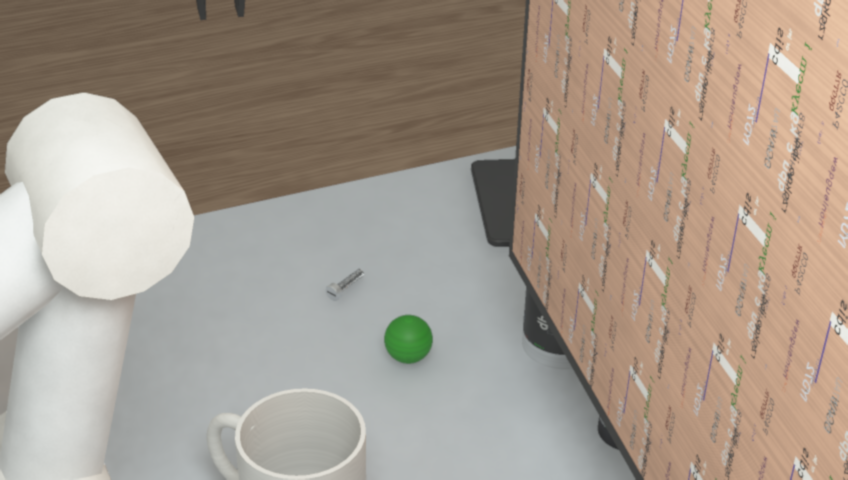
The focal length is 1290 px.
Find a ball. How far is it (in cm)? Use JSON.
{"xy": [408, 339], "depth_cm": 102.6}
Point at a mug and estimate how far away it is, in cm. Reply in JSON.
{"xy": [293, 438], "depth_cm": 90.2}
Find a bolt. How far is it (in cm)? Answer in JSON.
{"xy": [342, 285], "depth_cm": 111.9}
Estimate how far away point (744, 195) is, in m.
0.599
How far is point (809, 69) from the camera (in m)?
0.529
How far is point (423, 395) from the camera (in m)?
1.020
